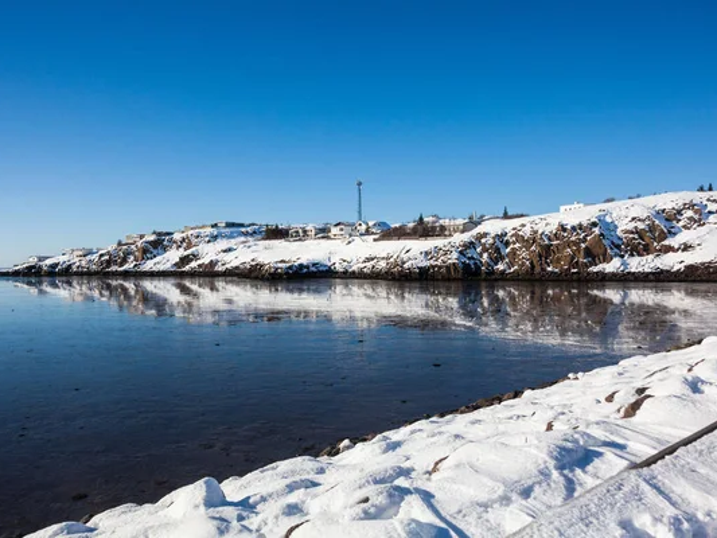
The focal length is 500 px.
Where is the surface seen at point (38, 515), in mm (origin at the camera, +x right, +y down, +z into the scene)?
(-4716, 3637, 7298)

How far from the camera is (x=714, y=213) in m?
69.8

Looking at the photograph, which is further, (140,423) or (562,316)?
(562,316)

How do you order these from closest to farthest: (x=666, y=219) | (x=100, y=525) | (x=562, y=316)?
(x=100, y=525), (x=562, y=316), (x=666, y=219)

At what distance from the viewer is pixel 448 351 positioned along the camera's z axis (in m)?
19.0

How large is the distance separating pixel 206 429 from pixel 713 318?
2702 centimetres

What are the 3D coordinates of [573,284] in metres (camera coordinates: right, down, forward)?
(24.81, 1.80, 57.74)

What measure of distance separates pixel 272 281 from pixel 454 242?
95.1 feet

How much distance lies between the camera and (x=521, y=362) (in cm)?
1680

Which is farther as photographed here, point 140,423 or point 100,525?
point 140,423

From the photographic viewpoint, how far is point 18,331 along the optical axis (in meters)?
26.6

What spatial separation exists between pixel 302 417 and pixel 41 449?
5247mm

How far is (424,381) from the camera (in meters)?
14.7

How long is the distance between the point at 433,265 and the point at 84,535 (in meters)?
71.1

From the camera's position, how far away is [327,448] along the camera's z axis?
9299 millimetres

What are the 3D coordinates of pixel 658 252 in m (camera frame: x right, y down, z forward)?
(39.24, -2.18, 65.63)

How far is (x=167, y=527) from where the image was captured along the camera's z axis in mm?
4794

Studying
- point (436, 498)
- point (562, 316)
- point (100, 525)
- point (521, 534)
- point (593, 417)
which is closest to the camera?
point (521, 534)

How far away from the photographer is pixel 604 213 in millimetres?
73730

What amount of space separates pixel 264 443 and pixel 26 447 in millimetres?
4782

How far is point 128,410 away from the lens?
12.2 meters

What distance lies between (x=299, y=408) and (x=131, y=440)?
3768 millimetres

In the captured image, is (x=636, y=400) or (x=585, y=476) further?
(x=636, y=400)
